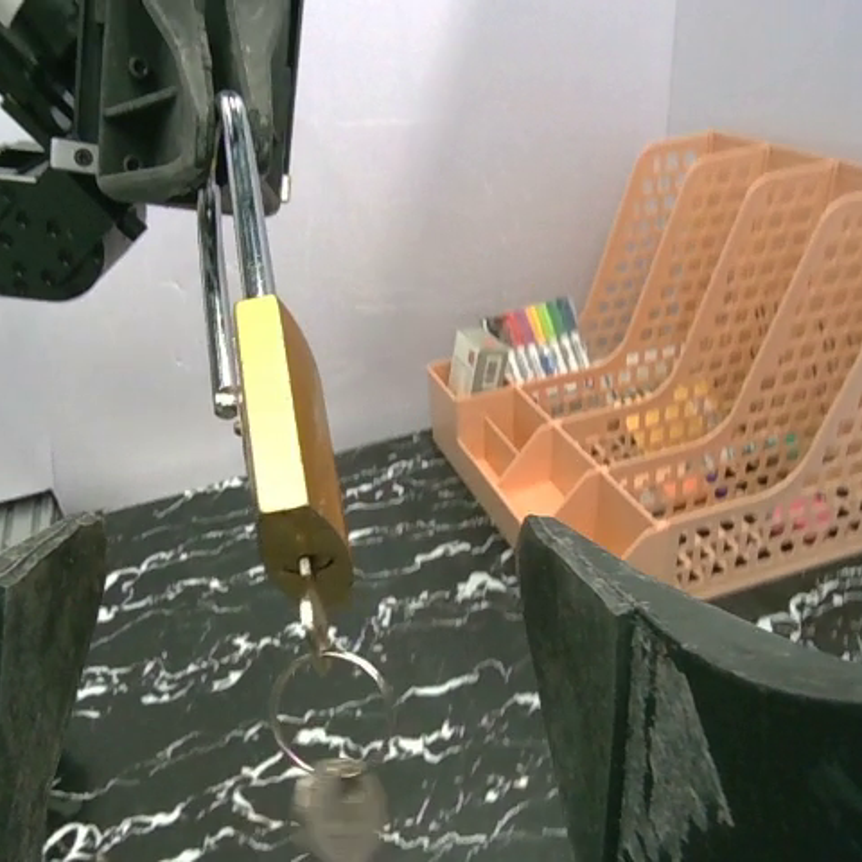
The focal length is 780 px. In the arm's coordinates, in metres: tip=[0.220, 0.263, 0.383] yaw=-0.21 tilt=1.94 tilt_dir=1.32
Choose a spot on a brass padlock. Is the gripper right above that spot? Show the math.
Brass padlock: at (288, 439)
Going straight down, the gripper lands at: (308, 531)
Error right in the picture ≈ 0.000 m
Error up in the picture ≈ -0.003 m
Picture right, in the arm's axes = (cos(yaw), sin(yaw)) = (cos(-0.21), sin(-0.21)) = (0.978, -0.208)
Picture up, in the arm's axes = (-sin(yaw), cos(yaw)) = (0.208, 0.978)
Move = error right × picture right + error up × picture up = 0.000 × (0.978, -0.208) + (-0.003) × (0.208, 0.978) = (-0.001, -0.003) m
Goal = tip + move = (0.220, 0.263) + (-0.001, -0.003) = (0.219, 0.260) m
Distance to move = √((-0.001)² + (-0.003)²) = 0.003 m
Lined up (within 0.02 m)? 0.003 < 0.02, so yes
